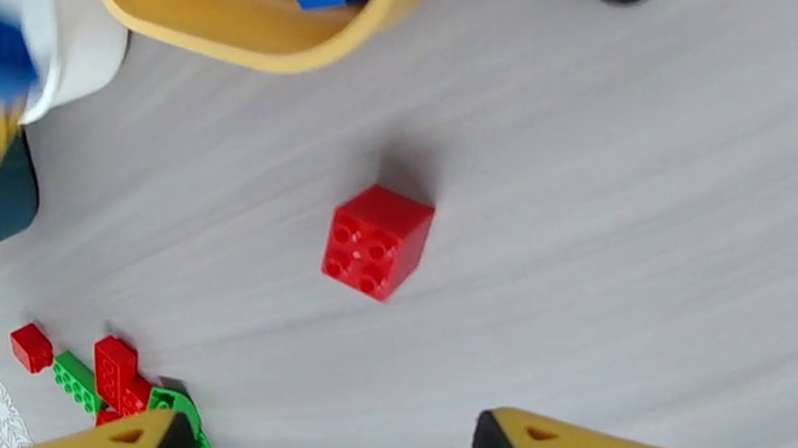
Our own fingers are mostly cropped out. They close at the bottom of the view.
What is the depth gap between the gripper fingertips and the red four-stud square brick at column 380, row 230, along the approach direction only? 0.120 m
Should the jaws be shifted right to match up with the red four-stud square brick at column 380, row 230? yes
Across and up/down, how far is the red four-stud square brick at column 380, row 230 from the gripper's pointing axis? 0.012 m right; 0.034 m down
